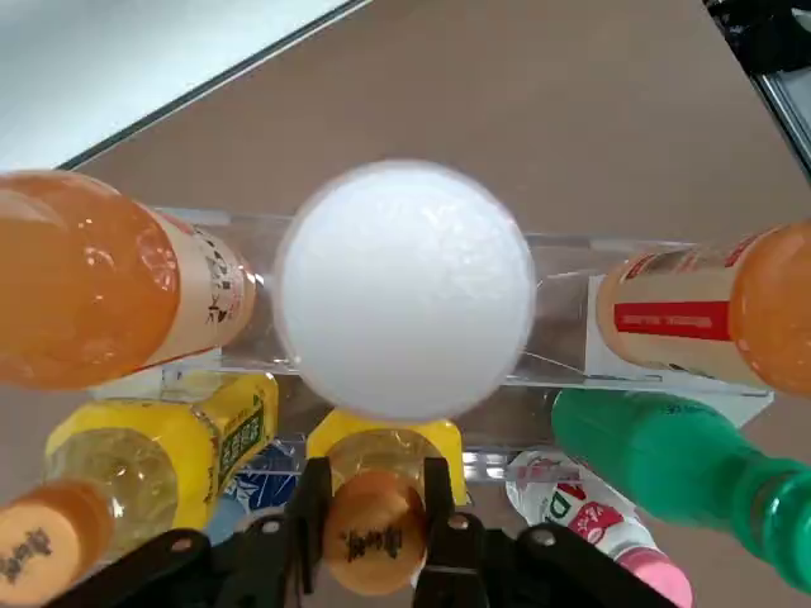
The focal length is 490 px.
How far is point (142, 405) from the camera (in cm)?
19.3
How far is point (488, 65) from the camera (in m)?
0.454
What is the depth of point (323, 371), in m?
0.068
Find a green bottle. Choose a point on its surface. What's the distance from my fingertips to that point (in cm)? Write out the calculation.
Where the fingertips would meet: pixel (380, 478), depth ≈ 15.6 cm
Green bottle: pixel (663, 449), depth ≈ 23.9 cm
Ahead = object depth − fingertip depth = 23.9 − 15.6 = 8.3 cm
Right of the fingertips ≈ 13.4 cm
Down from the fingertips ≈ 1.6 cm
Distance = √(ahead² + right² + down²) = √(8.3² + 13.4² + 1.6²) = 15.8 cm
